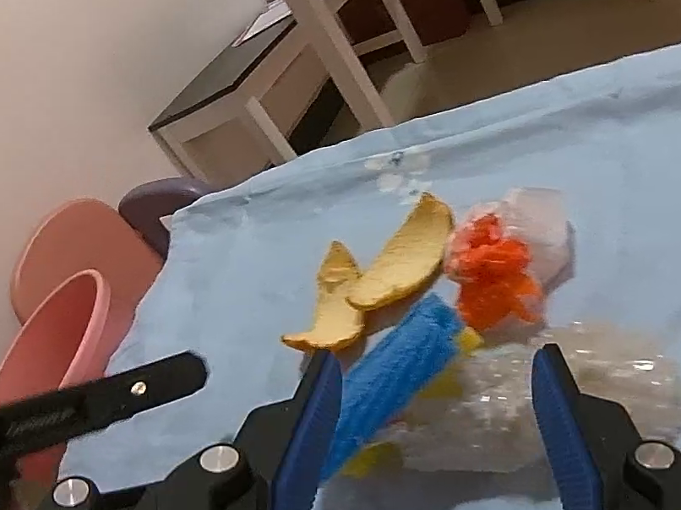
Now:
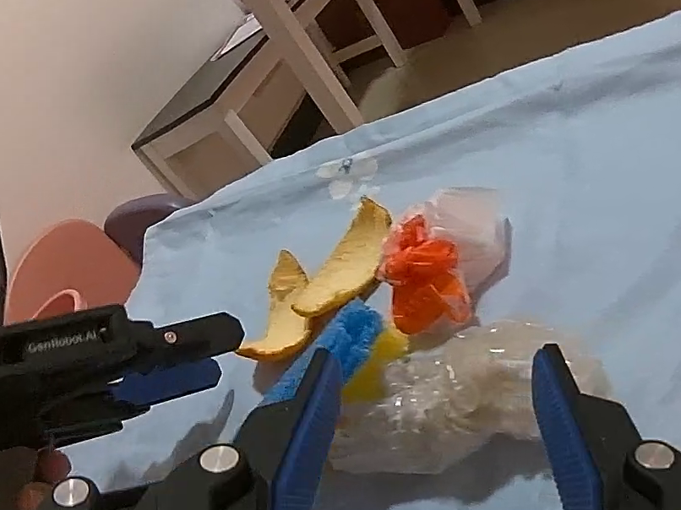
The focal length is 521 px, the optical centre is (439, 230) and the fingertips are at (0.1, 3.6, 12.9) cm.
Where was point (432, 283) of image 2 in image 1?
[506, 281]
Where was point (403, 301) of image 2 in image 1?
[471, 298]
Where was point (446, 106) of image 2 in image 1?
[500, 106]
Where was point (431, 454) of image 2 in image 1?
[512, 453]
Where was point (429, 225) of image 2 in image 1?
[503, 224]
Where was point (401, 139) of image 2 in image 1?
[455, 136]
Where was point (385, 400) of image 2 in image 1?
[470, 398]
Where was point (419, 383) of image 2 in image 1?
[504, 381]
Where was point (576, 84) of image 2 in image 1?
[634, 93]
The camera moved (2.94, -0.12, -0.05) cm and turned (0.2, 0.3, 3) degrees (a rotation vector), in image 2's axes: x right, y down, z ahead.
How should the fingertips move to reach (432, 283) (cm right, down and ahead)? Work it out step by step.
Same point in image 1: (506, 281)
Lens distortion: small
With the camera's turn undone = (506, 281) rotated by (-0.2, -0.3, -3) degrees = (506, 279)
Shift in x = 506 - 432 = 74 px
Pixels from centre = 506 - 439 = 67 px
Depth = (focal length * move right - pixels from centre * move ahead) / shift = (521 * 2.94 - 67 * (-0.05)) / 74 = (1531.74 - (-3.35)) / 74 = 1535.09 / 74 = 20.7 cm
Right of the camera = (x - centre x) * depth / focal length = (432 - 439) * 20.7 / 521 = -0.3 cm
Down from the camera = (y - centre y) * depth / focal length = (283 - 230) * 20.7 / 521 = 2.1 cm
From the fingertips = (right, down, depth) - fingertips = (-0.3, 2.1, 20.7) - (0.1, 3.6, 12.9) = (-0.4, -1.5, 7.8) cm
Between the fingers? no
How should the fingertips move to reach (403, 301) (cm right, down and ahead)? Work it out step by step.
Same point in image 1: (471, 298)
Lens distortion: small
With the camera's turn undone = (471, 298) rotated by (-0.2, -0.3, -3) degrees = (472, 298)
Shift in x = 472 - 403 = 69 px
Pixels from centre = 472 - 439 = 33 px
Depth = (focal length * move right - pixels from centre * move ahead) / shift = (521 * 2.94 - 33 * (-0.05)) / 69 = (1531.74 - (-1.65)) / 69 = 1533.39 / 69 = 22.2 cm
Right of the camera = (x - centre x) * depth / focal length = (403 - 439) * 22.2 / 521 = -1.5 cm
Down from the camera = (y - centre y) * depth / focal length = (301 - 230) * 22.2 / 521 = 3.0 cm
From the fingertips = (right, down, depth) - fingertips = (-1.5, 3.0, 22.2) - (0.1, 3.6, 12.9) = (-1.6, -0.6, 9.3) cm
Between the fingers? no
